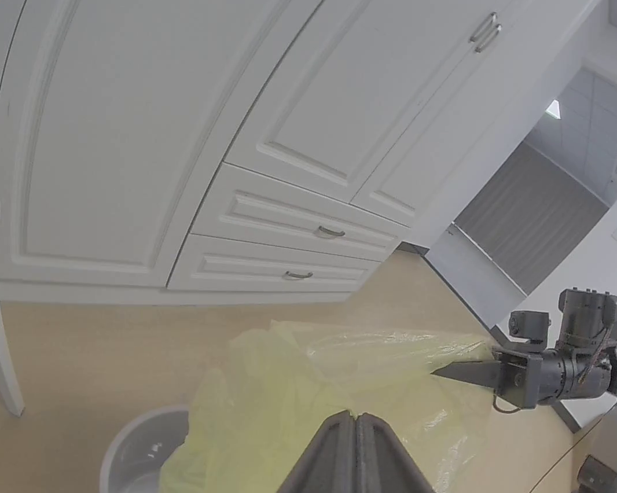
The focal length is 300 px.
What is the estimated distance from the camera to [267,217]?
29.03 inches

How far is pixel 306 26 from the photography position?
45.7 centimetres

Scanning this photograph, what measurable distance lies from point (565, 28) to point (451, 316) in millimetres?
1827

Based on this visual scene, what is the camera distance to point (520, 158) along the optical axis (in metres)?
5.288

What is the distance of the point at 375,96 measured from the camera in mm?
627

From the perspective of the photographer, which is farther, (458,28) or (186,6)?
(458,28)

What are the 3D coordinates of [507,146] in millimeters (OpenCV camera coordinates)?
(1570, -837, 2036)

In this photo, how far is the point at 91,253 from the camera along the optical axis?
564 mm

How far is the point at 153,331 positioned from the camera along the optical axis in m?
0.708

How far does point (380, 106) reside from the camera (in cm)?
65.4

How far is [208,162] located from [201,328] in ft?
1.516

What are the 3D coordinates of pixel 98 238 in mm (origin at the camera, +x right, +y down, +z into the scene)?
(-423, -21, 549)

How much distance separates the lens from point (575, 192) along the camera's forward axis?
442.0 cm

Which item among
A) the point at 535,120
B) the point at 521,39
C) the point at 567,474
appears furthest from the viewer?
the point at 535,120

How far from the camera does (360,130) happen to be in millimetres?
680

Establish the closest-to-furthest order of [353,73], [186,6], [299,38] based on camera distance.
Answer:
[186,6] < [299,38] < [353,73]

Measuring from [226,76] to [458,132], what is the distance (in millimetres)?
713

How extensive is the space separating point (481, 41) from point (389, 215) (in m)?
0.596

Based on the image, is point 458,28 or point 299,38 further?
point 458,28

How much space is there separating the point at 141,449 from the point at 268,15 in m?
0.674

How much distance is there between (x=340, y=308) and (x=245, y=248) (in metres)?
0.621

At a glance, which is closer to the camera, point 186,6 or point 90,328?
point 186,6

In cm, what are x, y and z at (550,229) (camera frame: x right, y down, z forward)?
(471.8, -40.5, 475.4)
